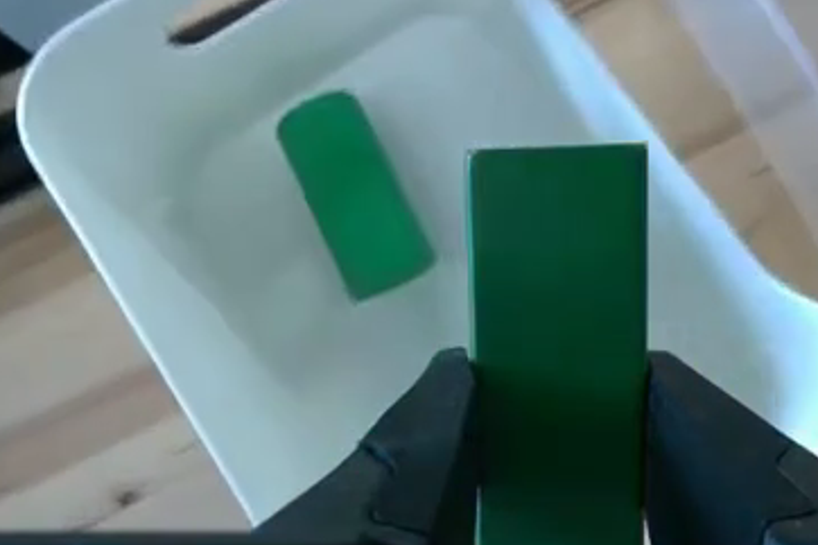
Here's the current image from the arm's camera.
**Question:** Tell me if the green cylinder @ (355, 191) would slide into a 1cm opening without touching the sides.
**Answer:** no

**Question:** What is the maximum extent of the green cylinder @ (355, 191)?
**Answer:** 6.7cm

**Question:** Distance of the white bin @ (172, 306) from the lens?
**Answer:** 19.6cm

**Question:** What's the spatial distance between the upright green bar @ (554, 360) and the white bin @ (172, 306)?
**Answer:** 13.9cm

